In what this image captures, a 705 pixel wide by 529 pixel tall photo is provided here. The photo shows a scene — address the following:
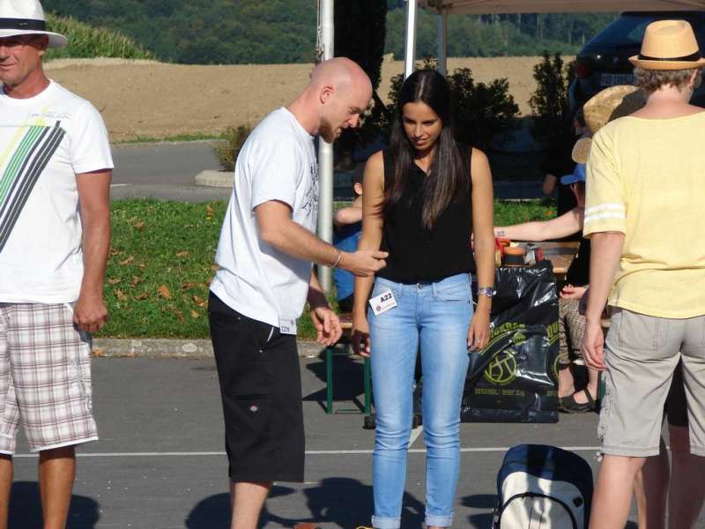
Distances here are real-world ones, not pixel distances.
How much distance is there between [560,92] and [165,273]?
1504 centimetres

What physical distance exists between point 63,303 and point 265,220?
920 millimetres

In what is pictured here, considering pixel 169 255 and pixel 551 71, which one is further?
pixel 551 71

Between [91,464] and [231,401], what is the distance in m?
3.35

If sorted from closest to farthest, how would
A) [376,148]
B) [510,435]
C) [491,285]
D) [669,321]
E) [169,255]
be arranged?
[669,321] → [491,285] → [510,435] → [169,255] → [376,148]

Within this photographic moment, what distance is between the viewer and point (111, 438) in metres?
11.7

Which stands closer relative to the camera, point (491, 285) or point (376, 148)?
point (491, 285)

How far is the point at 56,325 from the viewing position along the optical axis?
7.73 m

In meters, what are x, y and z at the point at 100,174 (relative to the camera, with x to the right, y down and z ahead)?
(-0.92, -0.33, 7.70)

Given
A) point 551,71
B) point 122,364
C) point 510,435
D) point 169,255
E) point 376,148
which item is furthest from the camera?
point 376,148

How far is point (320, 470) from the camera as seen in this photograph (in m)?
10.6

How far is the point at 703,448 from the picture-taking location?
283 inches

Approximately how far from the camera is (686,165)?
6.87 metres

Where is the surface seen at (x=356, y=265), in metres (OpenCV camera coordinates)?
(0.01, 0.00, 7.60)

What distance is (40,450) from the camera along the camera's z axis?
7.76 meters

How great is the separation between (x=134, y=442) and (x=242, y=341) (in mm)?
4159

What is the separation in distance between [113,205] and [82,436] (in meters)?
15.6

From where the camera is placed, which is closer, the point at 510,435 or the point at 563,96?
the point at 510,435

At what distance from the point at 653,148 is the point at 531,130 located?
25468 millimetres

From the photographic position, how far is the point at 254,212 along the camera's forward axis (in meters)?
7.41

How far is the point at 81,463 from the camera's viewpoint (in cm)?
1086

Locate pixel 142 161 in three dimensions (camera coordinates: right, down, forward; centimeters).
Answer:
(-385, -188, 3854)

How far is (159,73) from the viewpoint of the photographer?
212 feet
